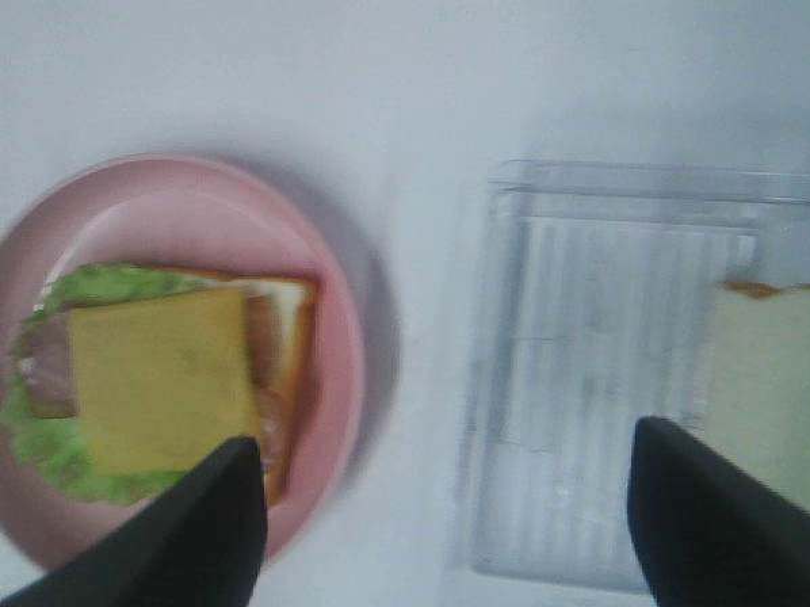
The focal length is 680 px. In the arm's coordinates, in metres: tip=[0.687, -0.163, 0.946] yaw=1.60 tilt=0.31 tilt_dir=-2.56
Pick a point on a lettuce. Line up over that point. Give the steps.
Lettuce: at (49, 443)
Going straight down, the gripper lands at: (495, 322)
Gap right in the image ~ -0.211 m
Gap up in the image ~ -0.059 m
Image right, in the arm's axes = (cos(yaw), sin(yaw)) = (cos(1.60), sin(1.60)) = (-0.029, 1.000)
Image up, in the arm's axes = (-sin(yaw), cos(yaw)) = (-1.000, -0.029)
Move = gap right * image right + gap up * image up = -0.211 * (-0.029, 1.000) + (-0.059) * (-1.000, -0.029) = (0.065, -0.209) m
Target = tip + move = (0.687, -0.163) + (0.065, -0.209) = (0.752, -0.372) m
Distance to move = sqrt(0.065**2 + (-0.209)**2) = 0.219 m
Lined up to begin with (within 0.02 m)? 0.219 >= 0.02, so no
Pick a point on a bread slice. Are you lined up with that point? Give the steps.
Bread slice: at (787, 407)
Going straight down, the gripper lands at: (495, 322)
Gap right in the image ~ 0.104 m
Gap up in the image ~ -0.015 m
Image right, in the arm's axes = (cos(yaw), sin(yaw)) = (cos(1.60), sin(1.60)) = (-0.029, 1.000)
Image up, in the arm's axes = (-sin(yaw), cos(yaw)) = (-1.000, -0.029)
Move = gap right * image right + gap up * image up = 0.104 * (-0.029, 1.000) + (-0.015) * (-1.000, -0.029) = (0.012, 0.104) m
Target = tip + move = (0.687, -0.163) + (0.012, 0.104) = (0.699, -0.059) m
Distance to move = sqrt(0.012**2 + 0.104**2) = 0.105 m
Lined up (within 0.02 m)? 0.105 >= 0.02, so no
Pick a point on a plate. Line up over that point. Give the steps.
Plate: at (149, 209)
Going straight down, the gripper lands at: (495, 322)
Gap right in the image ~ -0.174 m
Gap up in the image ~ 0.053 m
Image right, in the arm's axes = (cos(yaw), sin(yaw)) = (cos(1.60), sin(1.60)) = (-0.029, 1.000)
Image up, in the arm's axes = (-sin(yaw), cos(yaw)) = (-1.000, -0.029)
Move = gap right * image right + gap up * image up = -0.174 * (-0.029, 1.000) + 0.053 * (-1.000, -0.029) = (-0.048, -0.176) m
Target = tip + move = (0.687, -0.163) + (-0.048, -0.176) = (0.639, -0.339) m
Distance to move = sqrt((-0.048)**2 + (-0.176)**2) = 0.182 m
Lined up to begin with (within 0.02 m)? 0.182 >= 0.02, so no
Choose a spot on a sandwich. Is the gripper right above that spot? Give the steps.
Sandwich: at (142, 366)
Going straight down, the gripper lands at: (495, 322)
Gap right in the image ~ -0.161 m
Gap up in the image ~ -0.019 m
Image right, in the arm's axes = (cos(yaw), sin(yaw)) = (cos(1.60), sin(1.60)) = (-0.029, 1.000)
Image up, in the arm's axes = (-sin(yaw), cos(yaw)) = (-1.000, -0.029)
Move = gap right * image right + gap up * image up = -0.161 * (-0.029, 1.000) + (-0.019) * (-1.000, -0.029) = (0.024, -0.160) m
Target = tip + move = (0.687, -0.163) + (0.024, -0.160) = (0.711, -0.323) m
Distance to move = sqrt(0.024**2 + (-0.160)**2) = 0.162 m
Lined up (within 0.02 m)? 0.162 >= 0.02, so no
